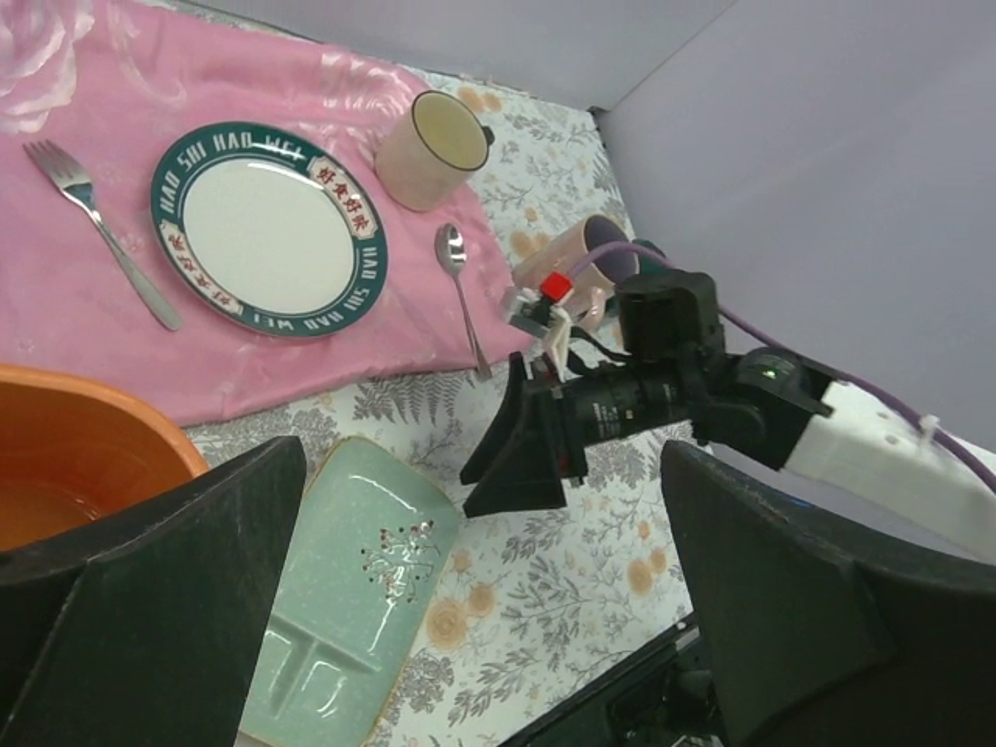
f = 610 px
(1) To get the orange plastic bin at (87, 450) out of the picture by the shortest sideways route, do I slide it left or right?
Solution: Left
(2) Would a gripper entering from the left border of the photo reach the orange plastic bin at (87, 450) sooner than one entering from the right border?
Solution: Yes
